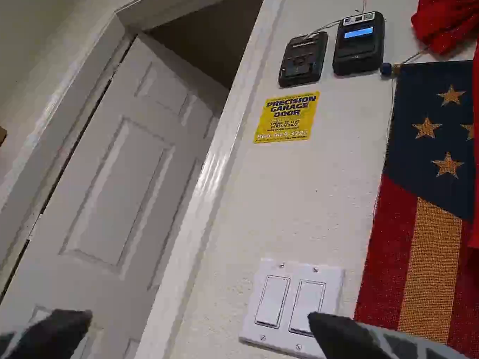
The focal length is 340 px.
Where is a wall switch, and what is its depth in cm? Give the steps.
Position in the image: (289, 288)
Edges: (282, 352), (301, 263)
Apparent size = sqrt((301 - 282)**2 + (352 - 263)**2) = 91 px
Actual size ~ 11.2 cm
Distance = focal length * actual size / apparent size = 340 * 11.2 / 91 = 41.8 cm
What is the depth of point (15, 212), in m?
1.102
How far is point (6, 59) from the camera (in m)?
1.548
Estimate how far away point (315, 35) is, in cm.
59.8
